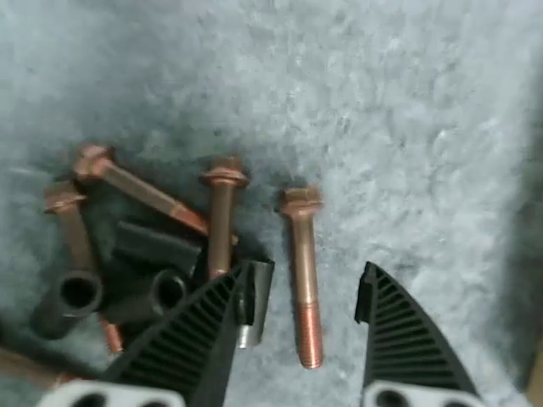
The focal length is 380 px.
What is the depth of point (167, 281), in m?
0.143
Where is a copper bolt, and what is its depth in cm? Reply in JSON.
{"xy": [302, 203], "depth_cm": 15.1}
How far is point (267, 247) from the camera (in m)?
0.160
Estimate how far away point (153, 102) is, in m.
0.165
